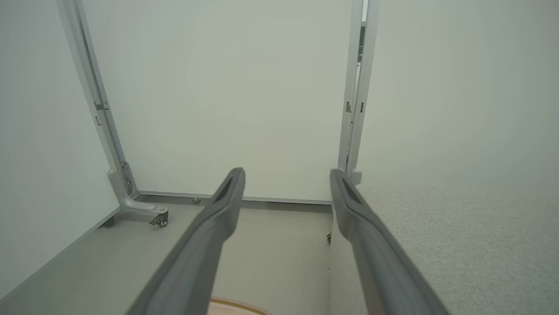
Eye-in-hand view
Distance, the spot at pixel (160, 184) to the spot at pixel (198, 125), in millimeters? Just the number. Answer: 378
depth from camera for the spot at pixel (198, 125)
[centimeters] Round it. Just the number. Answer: 87
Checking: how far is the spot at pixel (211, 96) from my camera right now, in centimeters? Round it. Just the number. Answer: 82
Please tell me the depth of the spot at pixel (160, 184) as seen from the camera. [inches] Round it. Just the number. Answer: 40
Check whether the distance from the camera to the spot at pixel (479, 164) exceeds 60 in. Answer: Nope
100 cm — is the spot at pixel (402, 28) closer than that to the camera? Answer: Yep
